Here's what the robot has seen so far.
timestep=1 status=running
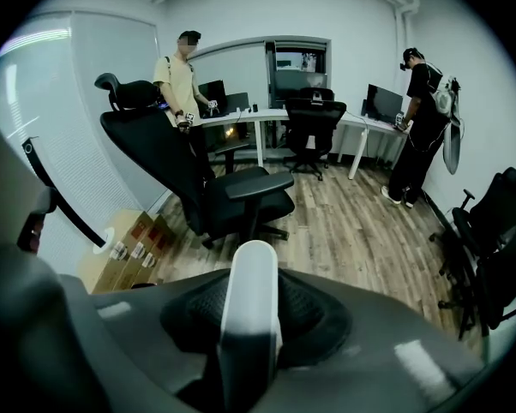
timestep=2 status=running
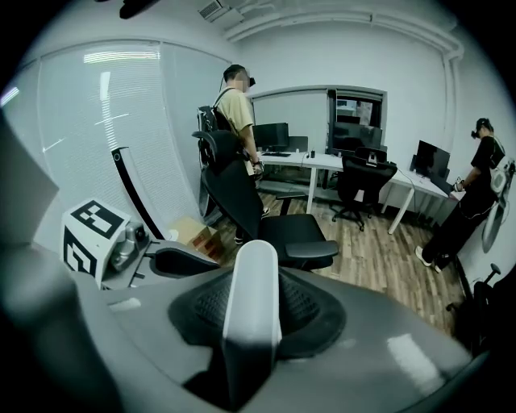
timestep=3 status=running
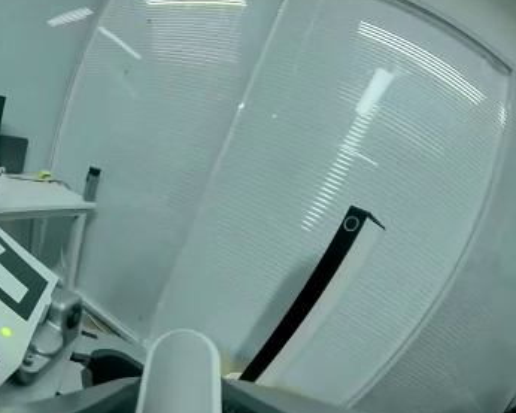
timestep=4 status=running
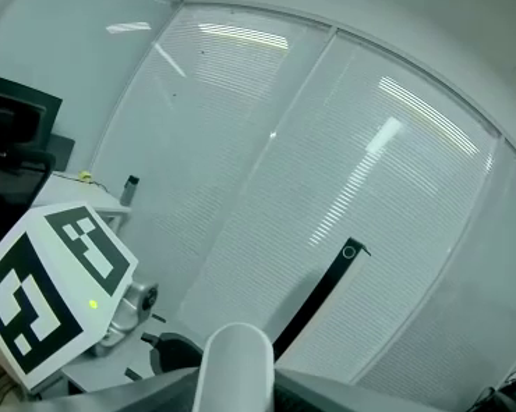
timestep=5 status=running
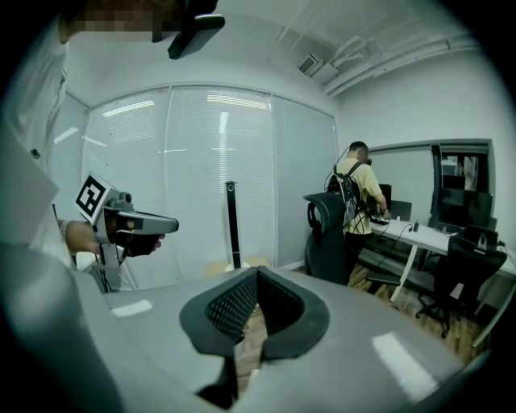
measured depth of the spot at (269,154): 131.8 centimetres
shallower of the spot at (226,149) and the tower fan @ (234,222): The tower fan @ (234,222)
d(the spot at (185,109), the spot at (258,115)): 79.8 centimetres
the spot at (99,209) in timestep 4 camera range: 101.6 centimetres
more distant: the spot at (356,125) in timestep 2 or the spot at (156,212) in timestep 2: The spot at (356,125) in timestep 2
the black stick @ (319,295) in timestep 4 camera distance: 76.6 centimetres
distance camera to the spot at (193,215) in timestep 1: 50.3 centimetres
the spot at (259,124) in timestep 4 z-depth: 120.4 centimetres
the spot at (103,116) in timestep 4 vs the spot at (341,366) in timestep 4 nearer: The spot at (341,366) in timestep 4
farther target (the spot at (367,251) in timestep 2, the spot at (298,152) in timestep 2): The spot at (298,152) in timestep 2
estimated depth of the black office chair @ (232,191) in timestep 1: 41.1 centimetres
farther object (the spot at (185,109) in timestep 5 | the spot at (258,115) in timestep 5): The spot at (258,115) in timestep 5
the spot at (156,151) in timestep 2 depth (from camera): 90.3 centimetres
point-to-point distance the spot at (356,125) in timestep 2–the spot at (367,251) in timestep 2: 149.3 centimetres
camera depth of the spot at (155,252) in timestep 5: 104.3 centimetres
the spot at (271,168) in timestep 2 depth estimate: 299.0 centimetres
